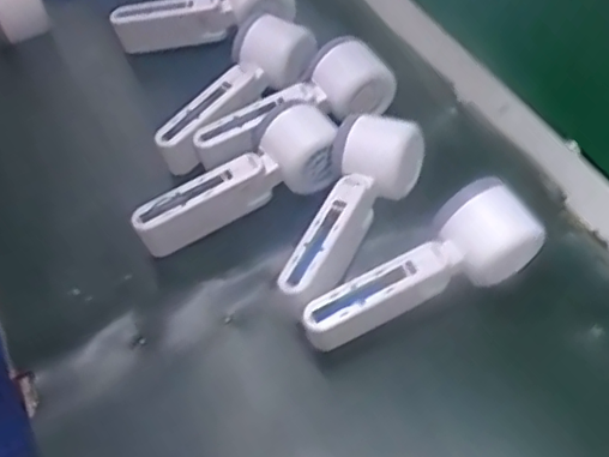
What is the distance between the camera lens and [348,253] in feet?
1.610

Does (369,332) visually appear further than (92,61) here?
No

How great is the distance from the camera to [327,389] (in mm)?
462

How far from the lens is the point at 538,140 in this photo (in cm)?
57.2

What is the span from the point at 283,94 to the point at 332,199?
4.27 inches

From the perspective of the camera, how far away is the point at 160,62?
0.647m

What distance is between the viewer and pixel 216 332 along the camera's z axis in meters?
0.482

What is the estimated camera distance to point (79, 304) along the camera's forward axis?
0.513m

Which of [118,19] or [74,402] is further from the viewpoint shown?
[118,19]

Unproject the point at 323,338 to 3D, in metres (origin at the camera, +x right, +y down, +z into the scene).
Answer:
(0.012, 0.070, 0.458)

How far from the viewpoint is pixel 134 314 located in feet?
1.616

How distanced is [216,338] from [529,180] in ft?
0.841

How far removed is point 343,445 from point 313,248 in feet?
0.404

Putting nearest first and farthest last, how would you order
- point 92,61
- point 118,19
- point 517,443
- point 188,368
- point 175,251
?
point 517,443 < point 188,368 < point 175,251 < point 118,19 < point 92,61

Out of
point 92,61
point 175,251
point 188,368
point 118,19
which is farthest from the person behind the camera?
point 92,61

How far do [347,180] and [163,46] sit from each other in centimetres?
25.5

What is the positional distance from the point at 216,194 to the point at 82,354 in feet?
0.460

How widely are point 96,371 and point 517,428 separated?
269 mm

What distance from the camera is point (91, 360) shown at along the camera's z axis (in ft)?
1.587

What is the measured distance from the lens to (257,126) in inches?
21.26

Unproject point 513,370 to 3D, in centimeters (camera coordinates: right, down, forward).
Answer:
(13.2, 8.9, 45.0)

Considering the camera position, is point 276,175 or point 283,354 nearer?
point 283,354

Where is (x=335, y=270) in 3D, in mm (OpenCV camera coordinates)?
(20, 28, 481)
